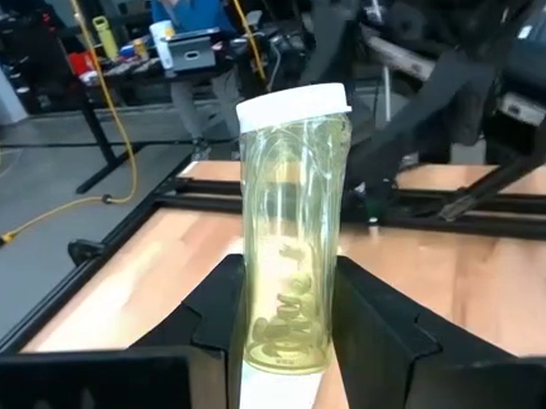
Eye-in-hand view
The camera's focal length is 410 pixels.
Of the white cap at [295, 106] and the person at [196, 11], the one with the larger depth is the person.
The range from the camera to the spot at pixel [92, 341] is 53.9 centimetres.
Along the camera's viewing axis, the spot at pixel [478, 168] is 69.0 centimetres out.
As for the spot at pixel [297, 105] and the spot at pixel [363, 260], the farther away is the spot at pixel [363, 260].
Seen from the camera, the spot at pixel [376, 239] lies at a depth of 60.3 centimetres.
